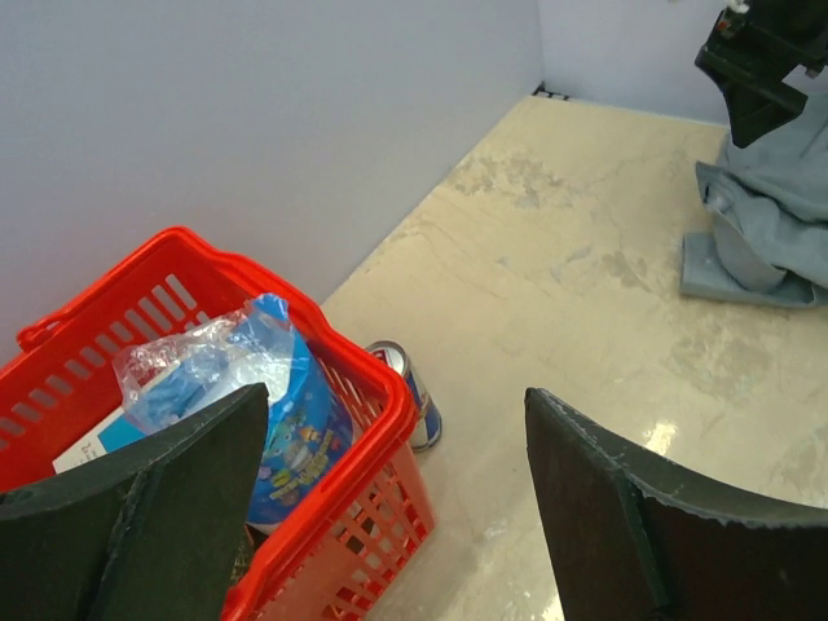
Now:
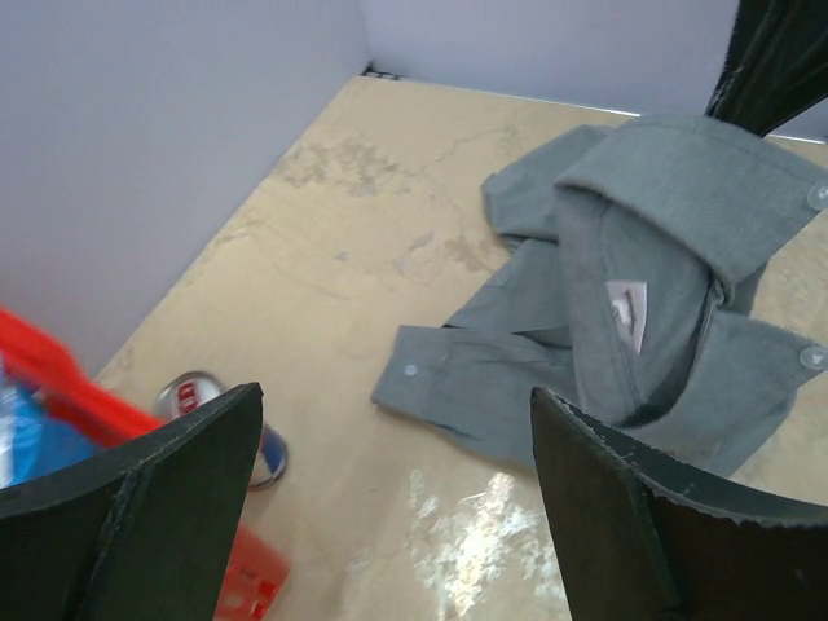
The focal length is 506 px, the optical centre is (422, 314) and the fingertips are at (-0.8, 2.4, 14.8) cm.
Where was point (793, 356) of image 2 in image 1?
out of view
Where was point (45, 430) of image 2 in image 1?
[311, 360]
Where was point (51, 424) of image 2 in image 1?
[313, 358]
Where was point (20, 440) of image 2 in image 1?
[295, 364]
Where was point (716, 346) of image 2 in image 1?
out of view
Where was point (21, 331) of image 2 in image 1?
[288, 289]
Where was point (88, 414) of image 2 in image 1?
[332, 356]
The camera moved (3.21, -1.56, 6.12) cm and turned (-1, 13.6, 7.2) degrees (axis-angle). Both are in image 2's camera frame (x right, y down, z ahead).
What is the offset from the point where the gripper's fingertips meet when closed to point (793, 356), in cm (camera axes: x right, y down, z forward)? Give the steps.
Match in image 1: out of view, so can't triangulate
Depth by eye ≈ 22.0 cm
Right of the camera ≈ 16.4 cm
Down from the camera ≈ 1.8 cm
Offset = (right, down, depth) - fingertips = (16.4, 1.8, 22.0) - (-0.8, 2.4, 14.8) = (17.2, -0.6, 7.2) cm
Would the fingertips close on that exact spot? no
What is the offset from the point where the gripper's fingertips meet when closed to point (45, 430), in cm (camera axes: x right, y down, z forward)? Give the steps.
Match in image 1: (311, 360)
Lens distortion: small
Corrected for the turn = (311, 360) rotated by (1, -13.6, -7.2) degrees = (183, 377)
Disparity in x = 183 - 45 = 138 px
Pixels from centre = 183 - 422 = -239 px
Depth = (focal length · move right - pixels from centre · move ahead) / disparity = (506 · 3.21 - (-239) · 6.12) / 138 = (1624.26 - (-1462.68)) / 138 = 3086.94 / 138 = 22.4 cm
Right of the camera ≈ -16.9 cm
Down from the camera ≈ 5.2 cm
Offset = (right, down, depth) - fingertips = (-16.9, 5.2, 22.4) - (-0.8, 2.4, 14.8) = (-16.1, 2.8, 7.6) cm
Would the fingertips close on that exact spot? no
